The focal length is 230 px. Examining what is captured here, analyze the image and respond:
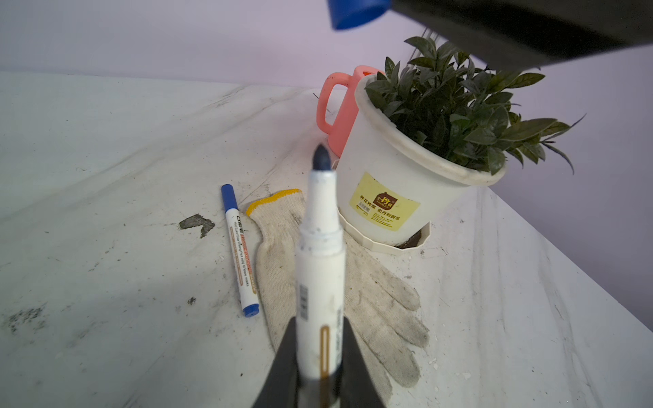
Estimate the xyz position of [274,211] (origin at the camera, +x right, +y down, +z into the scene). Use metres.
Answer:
(-0.053, 0.011, 0.264)

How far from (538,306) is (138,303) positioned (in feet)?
1.583

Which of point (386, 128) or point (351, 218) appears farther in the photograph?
point (351, 218)

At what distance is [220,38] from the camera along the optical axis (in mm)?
370

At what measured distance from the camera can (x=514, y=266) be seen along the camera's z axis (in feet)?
1.206

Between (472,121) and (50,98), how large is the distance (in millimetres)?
452

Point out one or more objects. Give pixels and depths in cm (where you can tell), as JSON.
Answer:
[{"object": "white plant pot", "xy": [399, 190], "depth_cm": 22.0}, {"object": "cap", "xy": [357, 14]}, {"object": "uncapped white pen", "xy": [319, 255]}, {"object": "capped pen", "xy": [240, 251], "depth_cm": 21.9}]

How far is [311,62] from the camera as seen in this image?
0.488 m

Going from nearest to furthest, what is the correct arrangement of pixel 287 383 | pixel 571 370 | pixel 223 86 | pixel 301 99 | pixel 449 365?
pixel 287 383
pixel 449 365
pixel 571 370
pixel 223 86
pixel 301 99

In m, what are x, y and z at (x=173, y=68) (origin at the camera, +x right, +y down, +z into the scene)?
(-0.233, -0.196, 0.364)

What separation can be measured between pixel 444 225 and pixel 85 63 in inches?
22.03

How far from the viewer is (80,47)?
295mm

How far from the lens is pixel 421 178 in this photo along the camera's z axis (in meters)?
0.198

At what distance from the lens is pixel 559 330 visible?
1.020 feet

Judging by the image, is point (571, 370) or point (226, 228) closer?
point (226, 228)

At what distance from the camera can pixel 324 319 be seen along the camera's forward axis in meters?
0.057

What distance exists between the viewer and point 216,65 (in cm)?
39.5

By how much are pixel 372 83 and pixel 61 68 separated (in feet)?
1.312
